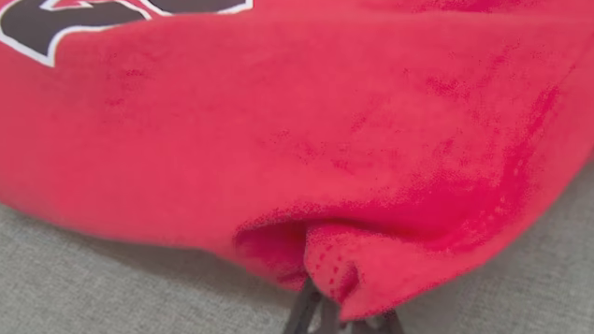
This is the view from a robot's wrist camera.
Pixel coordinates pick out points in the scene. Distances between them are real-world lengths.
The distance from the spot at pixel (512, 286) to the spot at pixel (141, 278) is 12 cm.
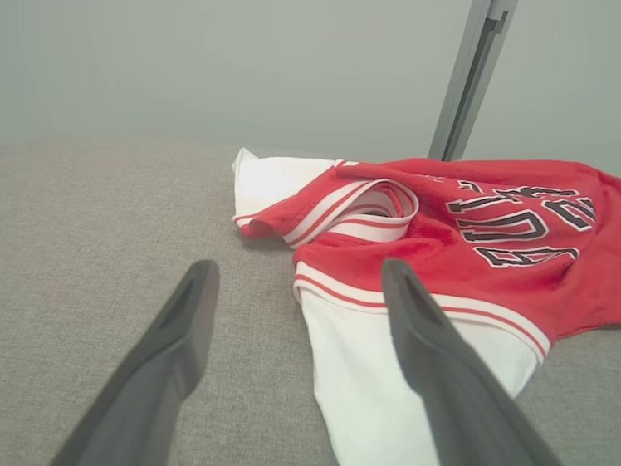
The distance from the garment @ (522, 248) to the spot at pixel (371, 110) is 49 cm.
